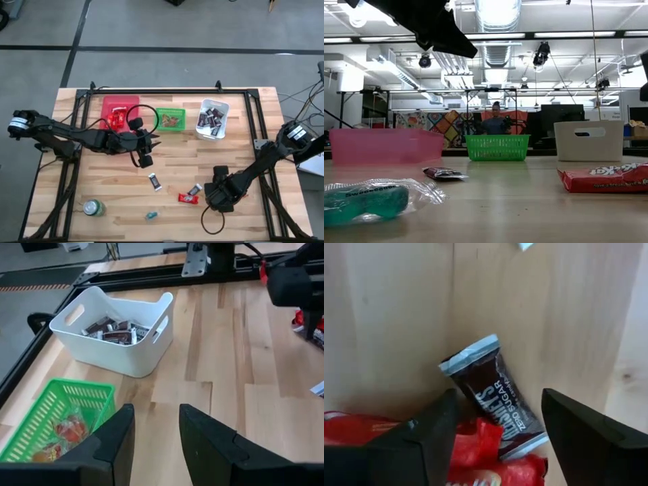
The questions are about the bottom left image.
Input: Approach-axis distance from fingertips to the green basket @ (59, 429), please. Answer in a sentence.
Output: The fingertips would come level with the green basket @ (59, 429) after a forward move of 6.9 inches.
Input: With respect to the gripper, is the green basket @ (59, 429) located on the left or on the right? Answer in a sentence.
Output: To line up with the green basket @ (59, 429), the gripper must shift left.
